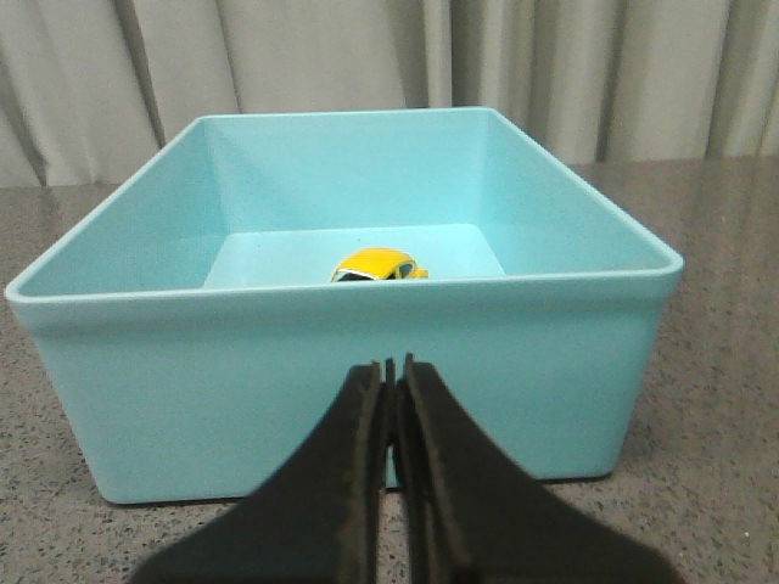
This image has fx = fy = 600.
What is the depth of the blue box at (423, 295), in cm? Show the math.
Actual size ≈ 22.5 cm
Opposite edges: (18, 318), (676, 281)
Size in pixels = √((676 − 18)² + (318 − 281)²) = 659 px
Distance = focal length × actual size ÷ size in pixels = 600 × 22.5 ÷ 659 = 20.5 cm
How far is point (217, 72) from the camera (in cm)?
61.9
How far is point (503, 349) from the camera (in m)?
0.221
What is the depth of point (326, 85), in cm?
64.7
